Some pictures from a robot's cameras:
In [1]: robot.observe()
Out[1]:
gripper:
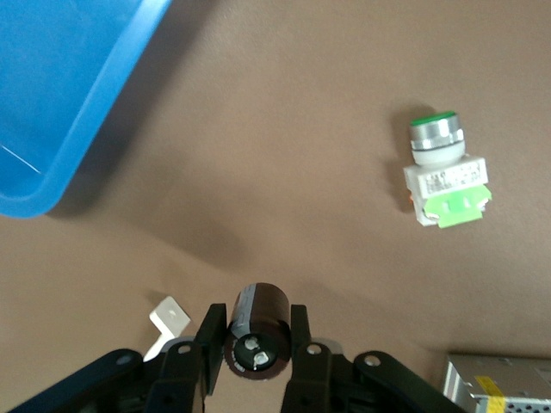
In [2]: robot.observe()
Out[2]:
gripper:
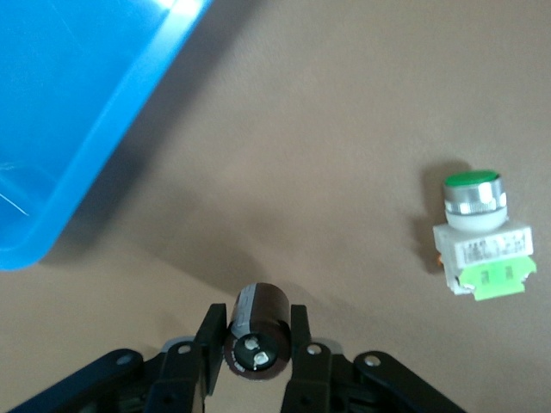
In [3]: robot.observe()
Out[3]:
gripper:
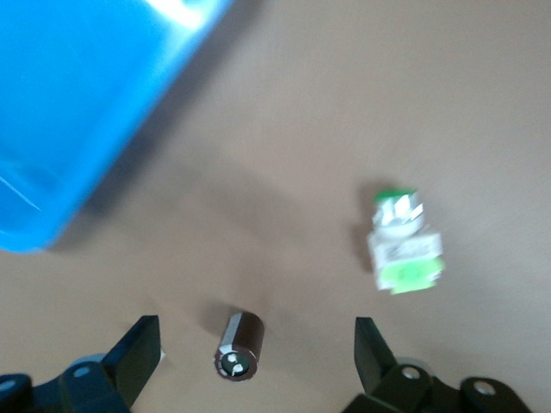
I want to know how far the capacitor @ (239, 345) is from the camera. 217 mm.
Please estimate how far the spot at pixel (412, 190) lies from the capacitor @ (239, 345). 154 mm.
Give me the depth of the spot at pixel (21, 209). 243 mm.
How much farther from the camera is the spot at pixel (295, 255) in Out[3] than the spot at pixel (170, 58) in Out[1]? 39 mm.
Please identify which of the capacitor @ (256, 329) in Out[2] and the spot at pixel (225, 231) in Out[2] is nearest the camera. The capacitor @ (256, 329) in Out[2].
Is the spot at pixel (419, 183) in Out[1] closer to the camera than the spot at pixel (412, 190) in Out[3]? Yes.
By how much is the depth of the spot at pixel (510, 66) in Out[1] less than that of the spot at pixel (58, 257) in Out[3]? 66 mm.
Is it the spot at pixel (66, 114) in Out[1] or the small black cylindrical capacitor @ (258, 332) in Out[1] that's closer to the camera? The small black cylindrical capacitor @ (258, 332) in Out[1].
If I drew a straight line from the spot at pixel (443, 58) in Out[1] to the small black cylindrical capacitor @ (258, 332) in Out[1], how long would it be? 185 mm.
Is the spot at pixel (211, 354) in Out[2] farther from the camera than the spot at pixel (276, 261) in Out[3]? No.
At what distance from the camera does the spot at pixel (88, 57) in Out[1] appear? 207 mm.
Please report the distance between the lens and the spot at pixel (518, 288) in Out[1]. 231 mm.
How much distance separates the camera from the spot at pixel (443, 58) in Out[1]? 195 mm.
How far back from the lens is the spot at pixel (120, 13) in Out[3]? 215 mm.
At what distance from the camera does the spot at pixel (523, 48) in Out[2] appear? 168 mm.
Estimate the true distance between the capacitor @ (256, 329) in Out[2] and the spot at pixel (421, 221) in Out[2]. 115 mm.
